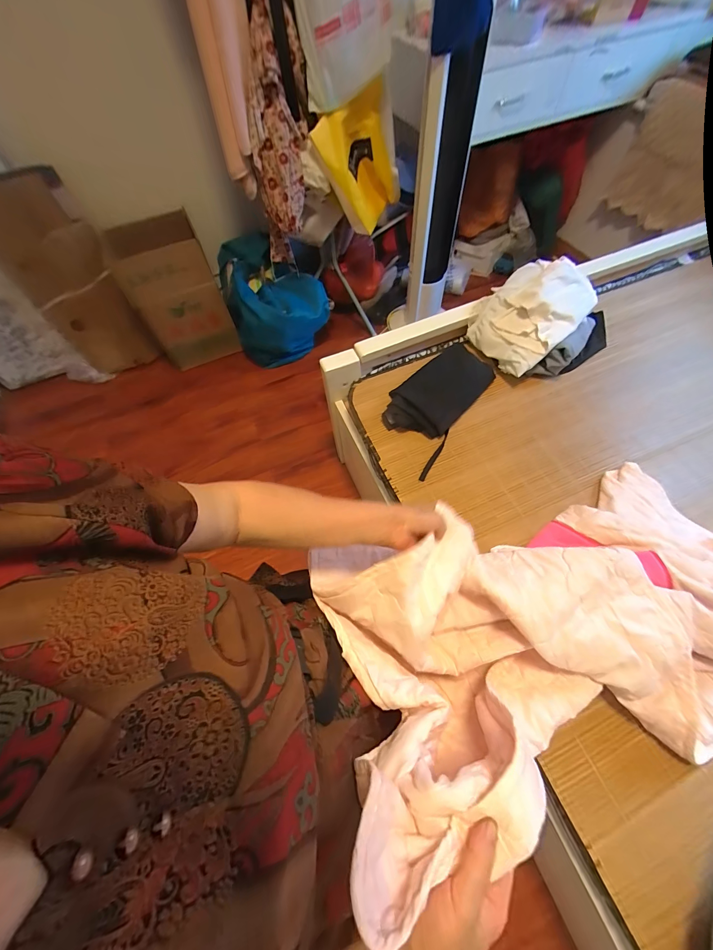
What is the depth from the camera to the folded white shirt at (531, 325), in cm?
84.8
